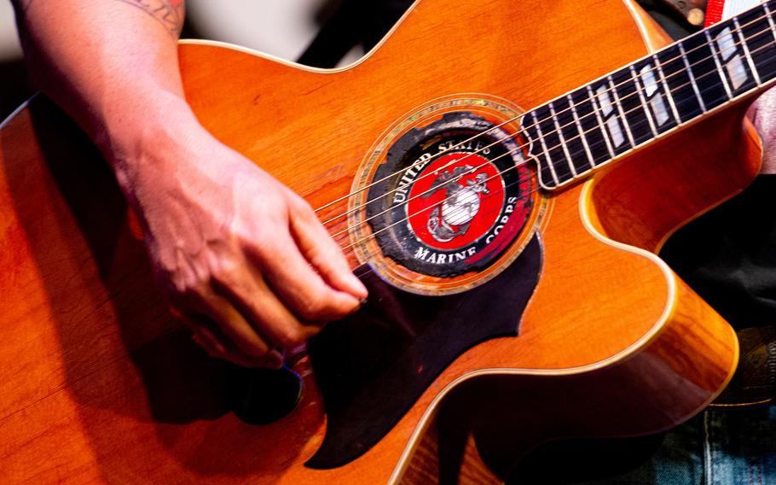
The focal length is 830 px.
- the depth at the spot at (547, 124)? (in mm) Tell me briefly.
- 483mm from the camera.
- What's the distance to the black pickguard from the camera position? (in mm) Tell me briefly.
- 478mm.
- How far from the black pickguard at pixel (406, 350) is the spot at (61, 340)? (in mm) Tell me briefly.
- About 219mm, straight-line.
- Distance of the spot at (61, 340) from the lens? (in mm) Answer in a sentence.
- I'd say 521mm.
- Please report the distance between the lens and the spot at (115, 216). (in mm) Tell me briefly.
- 546mm, roughly.
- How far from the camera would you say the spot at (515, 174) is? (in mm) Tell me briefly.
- Roughly 489mm from the viewpoint.
